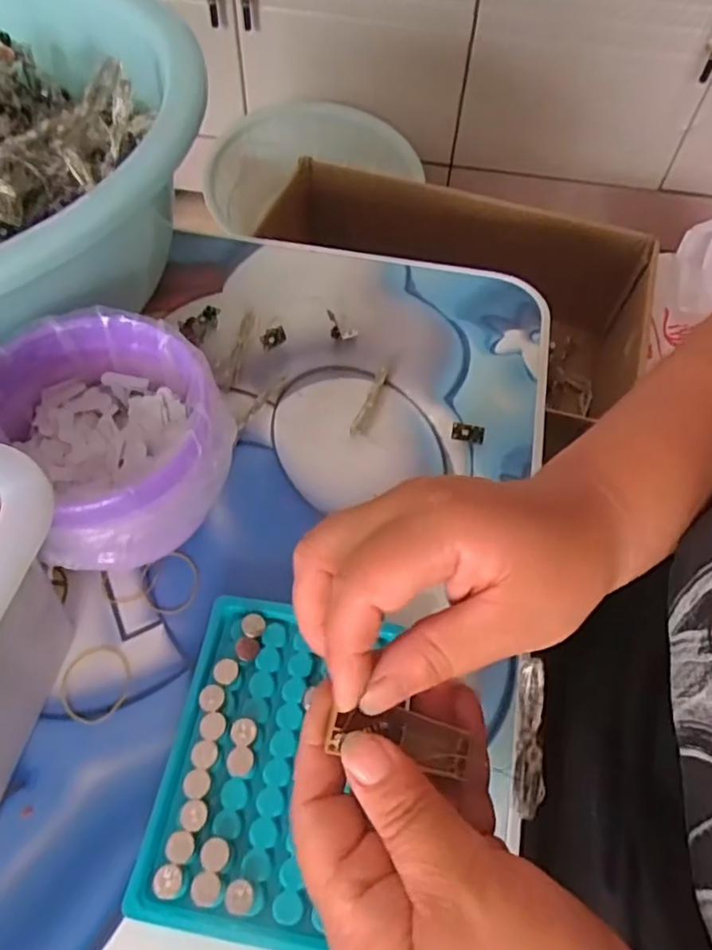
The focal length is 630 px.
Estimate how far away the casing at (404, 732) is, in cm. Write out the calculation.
Opposite edges: (329, 722), (469, 751)
Physical size ≈ 4.9 cm
Apparent size = sqrt((469 - 329)^2 + (751 - 722)^2) = 143 px
Distance = focal length * physical size / apparent size = 630 * 4.9 / 143 = 21.6 cm
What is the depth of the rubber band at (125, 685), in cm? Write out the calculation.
Opposite edges: (95, 646), (95, 724)
Physical size ≈ 3.7 cm
Apparent size = 724 - 646 = 78 px
Distance = focal length * physical size / apparent size = 630 * 3.7 / 78 = 29.9 cm
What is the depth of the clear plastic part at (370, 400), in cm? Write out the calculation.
Opposite edges: (387, 369), (354, 436)
Physical size ≈ 4.6 cm
Apparent size = sqrt((387 - 354)^2 + (436 - 369)^2) = 75 px
Distance = focal length * physical size / apparent size = 630 * 4.6 / 75 = 38.6 cm
